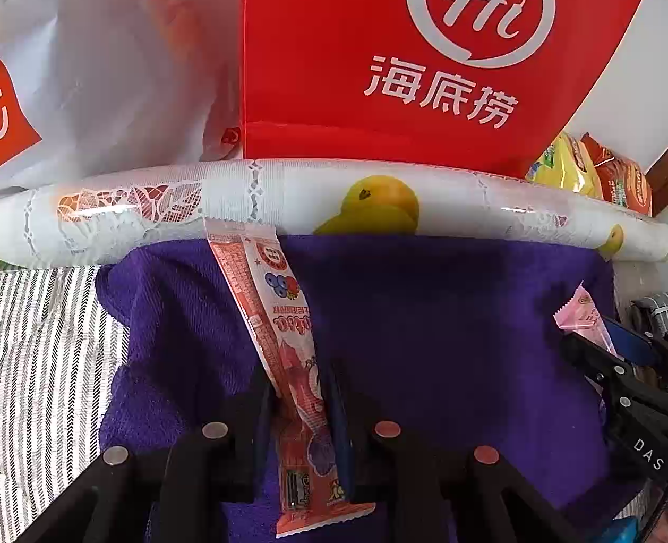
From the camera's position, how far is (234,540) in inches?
4.14

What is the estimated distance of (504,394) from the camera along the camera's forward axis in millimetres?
167

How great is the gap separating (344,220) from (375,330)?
60 millimetres

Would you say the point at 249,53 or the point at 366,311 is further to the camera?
the point at 366,311

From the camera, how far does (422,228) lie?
16.4cm

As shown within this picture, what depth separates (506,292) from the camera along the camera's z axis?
19.2 cm

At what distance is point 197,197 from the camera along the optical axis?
0.131 metres

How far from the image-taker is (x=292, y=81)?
0.147 metres

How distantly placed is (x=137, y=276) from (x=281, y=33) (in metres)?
0.129

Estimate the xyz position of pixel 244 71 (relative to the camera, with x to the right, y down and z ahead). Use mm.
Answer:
(-42, -101, 137)

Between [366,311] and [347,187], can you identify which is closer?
[347,187]

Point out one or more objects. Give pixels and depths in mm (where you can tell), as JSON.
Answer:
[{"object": "printed roll", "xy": [305, 197], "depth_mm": 143}, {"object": "white bag", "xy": [55, 49]}, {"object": "purple towel", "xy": [453, 320], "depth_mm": 182}, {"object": "red bag", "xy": [411, 38], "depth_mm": 127}, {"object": "long red snack stick", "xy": [283, 341], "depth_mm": 101}]

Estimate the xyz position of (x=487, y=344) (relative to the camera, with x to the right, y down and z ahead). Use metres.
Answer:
(0.094, 0.043, 0.179)

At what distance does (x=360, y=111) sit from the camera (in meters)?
0.168

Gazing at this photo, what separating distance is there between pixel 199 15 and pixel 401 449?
0.218 m

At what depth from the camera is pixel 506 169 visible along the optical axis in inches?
8.38

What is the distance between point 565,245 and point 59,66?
316 millimetres

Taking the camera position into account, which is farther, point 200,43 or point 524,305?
point 524,305
